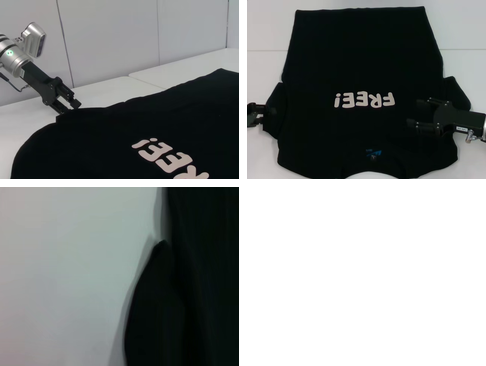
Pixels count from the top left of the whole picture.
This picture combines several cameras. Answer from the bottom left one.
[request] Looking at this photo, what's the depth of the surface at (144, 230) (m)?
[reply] 0.255
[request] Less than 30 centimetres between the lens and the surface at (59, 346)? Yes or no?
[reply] Yes
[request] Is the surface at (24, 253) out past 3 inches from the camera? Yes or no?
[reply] Yes
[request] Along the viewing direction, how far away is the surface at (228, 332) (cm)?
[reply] 30.2
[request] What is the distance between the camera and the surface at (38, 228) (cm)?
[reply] 18.3
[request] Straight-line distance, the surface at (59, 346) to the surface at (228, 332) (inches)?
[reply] 7.5
